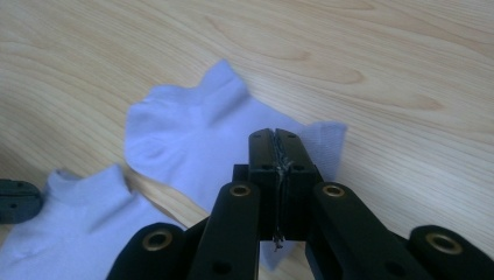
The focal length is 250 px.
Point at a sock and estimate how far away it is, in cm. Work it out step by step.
Position in the image: (191, 125)
Edge pixels: (199, 205), (255, 99)
Apparent span = sqrt((255 - 199)^2 + (205 - 99)^2) = 120 px
True span ≈ 8.3 cm
Depth = focal length * true span / apparent span = 250 * 8.3 / 120 = 17.3 cm
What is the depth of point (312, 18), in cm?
20.2
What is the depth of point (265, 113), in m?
0.18
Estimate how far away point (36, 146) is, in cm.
20.0
